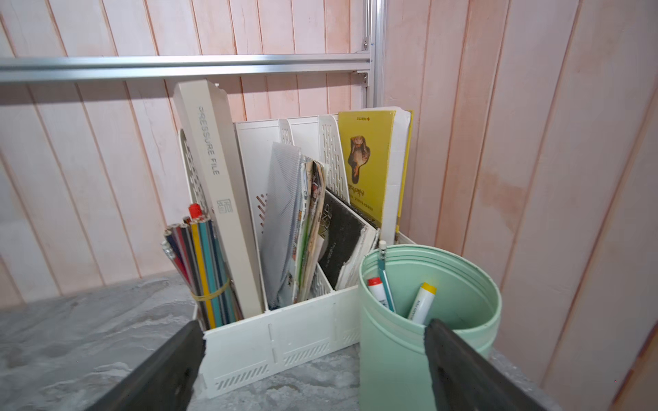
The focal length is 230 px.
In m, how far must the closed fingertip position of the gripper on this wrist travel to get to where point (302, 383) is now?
0.247

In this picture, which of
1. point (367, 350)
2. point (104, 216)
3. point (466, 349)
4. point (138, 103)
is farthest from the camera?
point (104, 216)

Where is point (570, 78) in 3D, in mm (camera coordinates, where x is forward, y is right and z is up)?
(226, 250, 114)

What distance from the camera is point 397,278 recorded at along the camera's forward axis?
24.9 cm

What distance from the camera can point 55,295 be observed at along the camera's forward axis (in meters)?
0.487

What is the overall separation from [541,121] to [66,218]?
2.551ft

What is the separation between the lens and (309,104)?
528 mm

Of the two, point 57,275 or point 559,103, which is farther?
point 57,275

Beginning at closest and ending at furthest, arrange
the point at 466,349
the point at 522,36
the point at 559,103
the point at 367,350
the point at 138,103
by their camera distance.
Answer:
the point at 466,349 → the point at 367,350 → the point at 559,103 → the point at 522,36 → the point at 138,103

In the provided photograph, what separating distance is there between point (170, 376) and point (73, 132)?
0.559 m

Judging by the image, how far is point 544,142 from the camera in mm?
250

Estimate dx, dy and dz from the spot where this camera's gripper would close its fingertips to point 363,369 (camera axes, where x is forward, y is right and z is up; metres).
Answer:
(0.125, 0.045, -0.098)

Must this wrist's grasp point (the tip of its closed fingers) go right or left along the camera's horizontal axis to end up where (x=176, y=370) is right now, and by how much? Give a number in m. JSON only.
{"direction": "left", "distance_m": 0.044}

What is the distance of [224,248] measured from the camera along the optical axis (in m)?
0.233

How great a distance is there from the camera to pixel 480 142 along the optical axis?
0.319m

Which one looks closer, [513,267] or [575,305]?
[575,305]

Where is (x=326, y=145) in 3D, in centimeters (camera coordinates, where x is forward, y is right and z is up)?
(45.6, 2.0, 10.6)

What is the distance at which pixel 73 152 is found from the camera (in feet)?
1.407

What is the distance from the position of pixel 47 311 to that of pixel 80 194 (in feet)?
0.697

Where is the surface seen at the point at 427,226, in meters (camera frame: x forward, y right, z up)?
(0.433, 0.210, -0.042)

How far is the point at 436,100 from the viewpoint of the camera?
0.383 metres

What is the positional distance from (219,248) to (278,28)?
1.416 ft

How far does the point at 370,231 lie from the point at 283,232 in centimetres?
13.3

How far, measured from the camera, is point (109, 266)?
49.9 cm

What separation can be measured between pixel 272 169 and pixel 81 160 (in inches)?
14.18

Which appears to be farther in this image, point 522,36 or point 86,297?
point 86,297

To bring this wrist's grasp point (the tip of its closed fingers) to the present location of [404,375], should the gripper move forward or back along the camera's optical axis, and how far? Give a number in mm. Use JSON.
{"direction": "forward", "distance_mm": 77}
